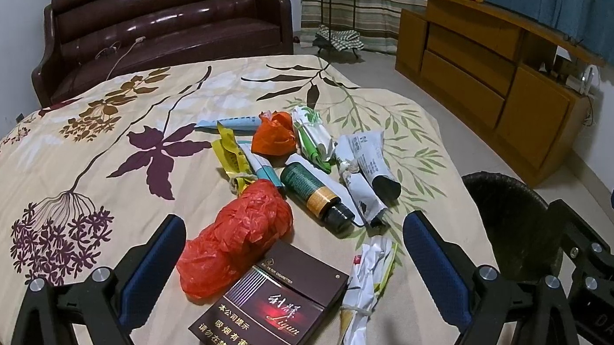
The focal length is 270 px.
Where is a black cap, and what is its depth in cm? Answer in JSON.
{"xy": [339, 218], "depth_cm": 19.2}
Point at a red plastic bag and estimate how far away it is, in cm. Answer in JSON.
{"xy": [254, 220], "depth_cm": 16.2}
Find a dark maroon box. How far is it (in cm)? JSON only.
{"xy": [263, 319], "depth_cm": 12.7}
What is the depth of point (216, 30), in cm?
175.8
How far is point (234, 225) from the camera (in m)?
0.160
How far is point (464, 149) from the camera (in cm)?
117.3
